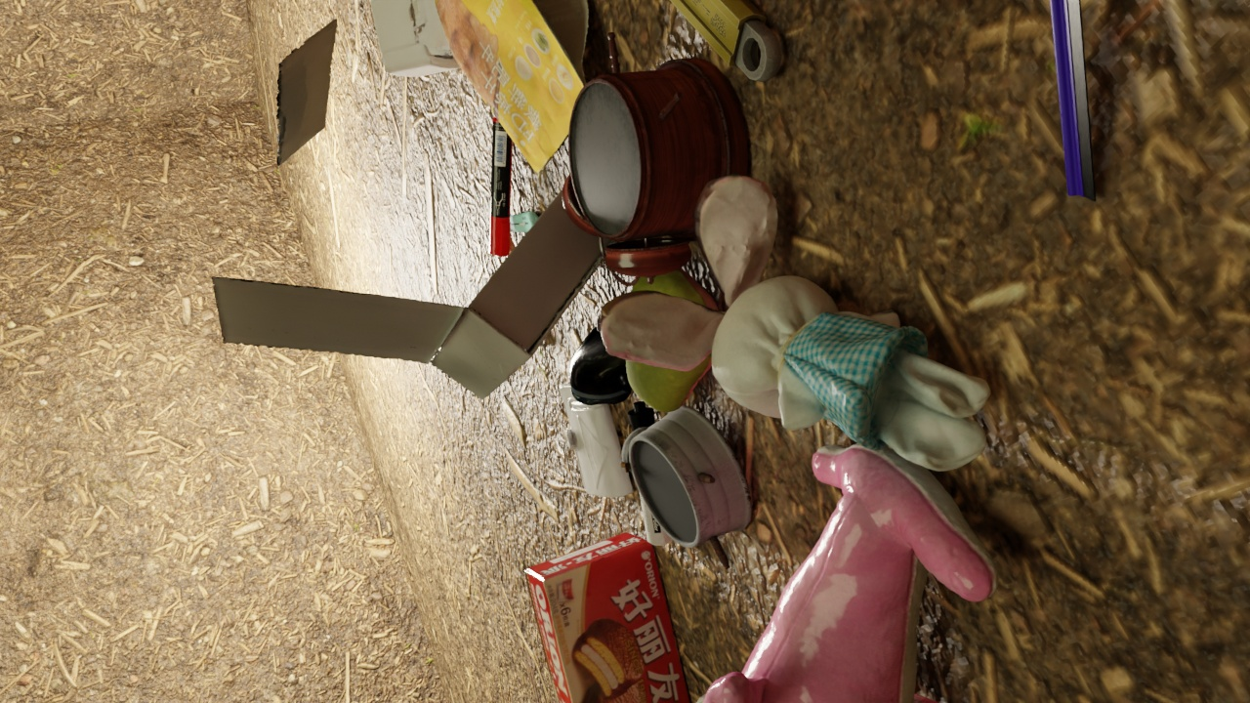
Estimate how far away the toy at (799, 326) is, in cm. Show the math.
Edges: (697, 207), (984, 449)
Physical size across the view ≈ 20.1 cm
Apparent size = √((984 - 697)² + (449 - 207)²) = 375 px
Focal length ≈ 900 px
Depth = focal length · physical size / apparent size = 900 · 20.1 / 375 = 48.2 cm
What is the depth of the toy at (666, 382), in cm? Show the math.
Edges: (675, 270), (666, 413)
Physical size across the view ≈ 10.3 cm
Apparent size = √((675 - 666)² + (413 - 270)²) = 143 px
Depth = focal length · physical size / apparent size = 900 · 10.3 / 143 = 64.8 cm
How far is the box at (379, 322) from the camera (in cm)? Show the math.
Edges: (224, 341), (602, 253)
Physical size across the view ≈ 29.0 cm
Apparent size = √((602 - 224)² + (341 - 253)²) = 388 px
Depth = focal length · physical size / apparent size = 900 · 29.0 / 388 = 67.3 cm
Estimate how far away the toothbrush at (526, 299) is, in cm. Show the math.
Edges: (524, 236), (530, 354)
Physical size across the view ≈ 12.8 cm
Apparent size = √((530 - 524)² + (354 - 236)²) = 118 px
Depth = focal length · physical size / apparent size = 900 · 12.8 / 118 = 97.6 cm
